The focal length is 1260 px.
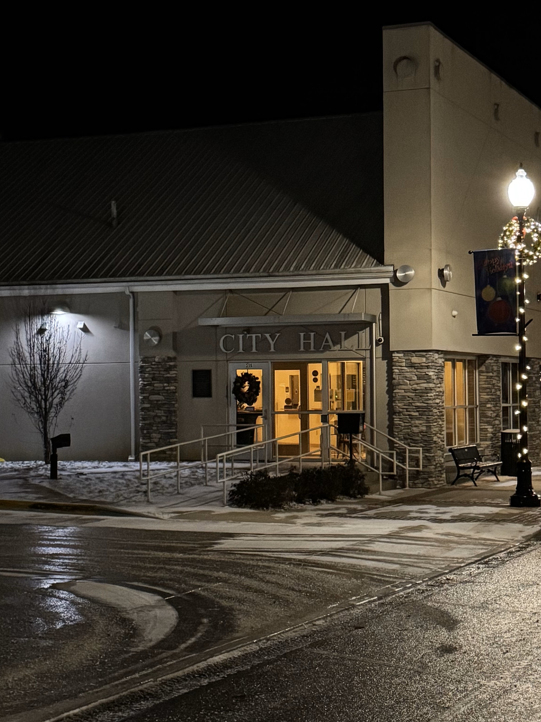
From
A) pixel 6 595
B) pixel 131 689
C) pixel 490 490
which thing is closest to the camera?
pixel 131 689

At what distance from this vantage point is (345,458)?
2699 centimetres

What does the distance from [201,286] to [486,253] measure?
21.0 ft

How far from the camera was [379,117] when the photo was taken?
3235 centimetres

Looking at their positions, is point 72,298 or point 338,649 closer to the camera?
point 338,649

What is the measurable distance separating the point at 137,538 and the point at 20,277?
534 inches

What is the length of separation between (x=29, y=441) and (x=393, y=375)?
30.0 feet

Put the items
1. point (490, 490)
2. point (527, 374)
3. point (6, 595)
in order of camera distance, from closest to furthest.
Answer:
point (6, 595), point (490, 490), point (527, 374)

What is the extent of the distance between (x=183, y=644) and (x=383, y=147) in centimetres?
1839

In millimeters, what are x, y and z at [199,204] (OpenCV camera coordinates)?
(-1752, -3874, 31306)

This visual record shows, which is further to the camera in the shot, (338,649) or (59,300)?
(59,300)

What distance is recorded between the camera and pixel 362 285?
27.5 meters

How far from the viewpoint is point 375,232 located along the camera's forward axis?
28.4 m

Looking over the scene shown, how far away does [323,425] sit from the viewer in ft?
85.7

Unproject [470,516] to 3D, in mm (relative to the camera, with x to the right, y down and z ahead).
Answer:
(3304, 2555, 20954)

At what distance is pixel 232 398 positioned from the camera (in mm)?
28774

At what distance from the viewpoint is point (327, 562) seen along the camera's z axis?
51.0 ft

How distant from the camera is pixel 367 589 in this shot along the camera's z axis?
13.5m

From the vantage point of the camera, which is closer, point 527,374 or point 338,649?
point 338,649

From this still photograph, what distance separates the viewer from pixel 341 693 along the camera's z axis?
885 cm

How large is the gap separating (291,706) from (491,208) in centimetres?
2350

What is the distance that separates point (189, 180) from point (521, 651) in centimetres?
2362

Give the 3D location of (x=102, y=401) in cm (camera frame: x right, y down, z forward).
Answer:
(-398, 95, 2980)
